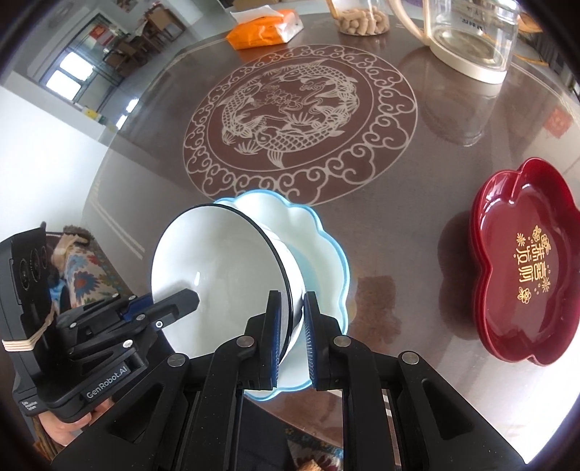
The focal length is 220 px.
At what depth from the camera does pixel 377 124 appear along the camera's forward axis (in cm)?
21.3

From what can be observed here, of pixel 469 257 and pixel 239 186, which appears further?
pixel 239 186

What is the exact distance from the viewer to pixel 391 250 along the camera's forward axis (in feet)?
0.603

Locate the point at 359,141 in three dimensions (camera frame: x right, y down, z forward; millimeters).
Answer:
(78, -107, 217)

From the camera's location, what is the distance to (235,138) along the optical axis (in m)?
0.284

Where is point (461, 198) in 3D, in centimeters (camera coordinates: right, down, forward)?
(16.9, -4.1, 16.6)

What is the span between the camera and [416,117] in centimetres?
19.8

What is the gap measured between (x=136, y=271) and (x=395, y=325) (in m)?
0.372

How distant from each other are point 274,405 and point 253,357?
17.3 cm

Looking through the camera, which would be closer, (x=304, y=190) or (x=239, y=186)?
(x=304, y=190)

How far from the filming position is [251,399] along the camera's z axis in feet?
0.645

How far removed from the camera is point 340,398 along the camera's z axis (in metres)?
0.168

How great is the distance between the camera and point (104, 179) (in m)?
0.464

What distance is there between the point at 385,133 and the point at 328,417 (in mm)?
301

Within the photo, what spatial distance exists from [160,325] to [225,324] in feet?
0.162

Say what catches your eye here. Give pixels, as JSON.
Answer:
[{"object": "stacked dishes", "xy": [526, 261]}]

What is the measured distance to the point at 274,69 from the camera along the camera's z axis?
0.298m

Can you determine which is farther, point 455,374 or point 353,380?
point 455,374
